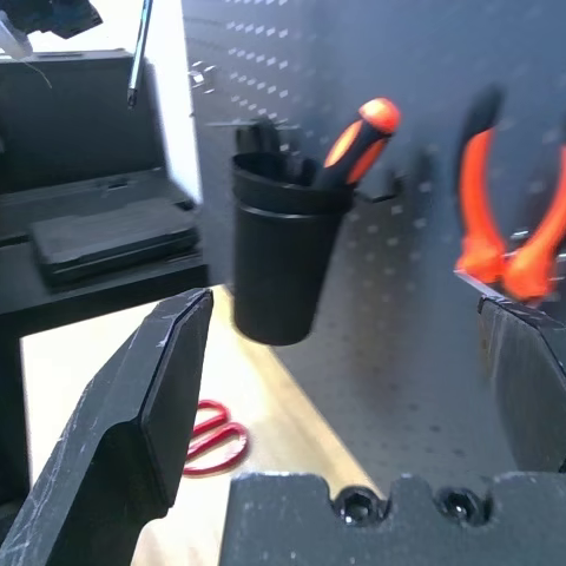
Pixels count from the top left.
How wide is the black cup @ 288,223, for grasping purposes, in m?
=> Probably around 0.063 m.
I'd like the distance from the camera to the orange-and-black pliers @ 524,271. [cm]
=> 21.1 cm.
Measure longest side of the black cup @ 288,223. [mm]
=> Looks like 128 mm.
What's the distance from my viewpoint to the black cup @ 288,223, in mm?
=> The camera is 279 mm from the black cup @ 288,223.
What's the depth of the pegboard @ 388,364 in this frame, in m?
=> Around 0.380 m.
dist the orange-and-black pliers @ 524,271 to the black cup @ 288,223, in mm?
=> I get 133 mm.
